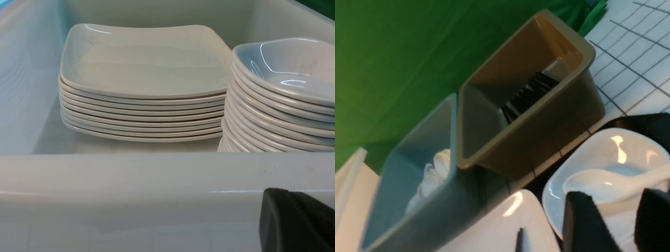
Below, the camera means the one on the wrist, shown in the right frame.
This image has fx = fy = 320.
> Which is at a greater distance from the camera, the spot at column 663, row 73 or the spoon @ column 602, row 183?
The spot at column 663, row 73 is farther.
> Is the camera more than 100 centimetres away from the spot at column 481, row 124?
no
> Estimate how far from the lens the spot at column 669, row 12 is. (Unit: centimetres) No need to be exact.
Somewhere near 48 centimetres.
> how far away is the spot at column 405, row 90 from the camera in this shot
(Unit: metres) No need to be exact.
Around 0.66 metres.
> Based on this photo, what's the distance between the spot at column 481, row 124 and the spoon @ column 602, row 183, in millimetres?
My estimate is 270 millimetres.
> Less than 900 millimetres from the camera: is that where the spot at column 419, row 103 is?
yes
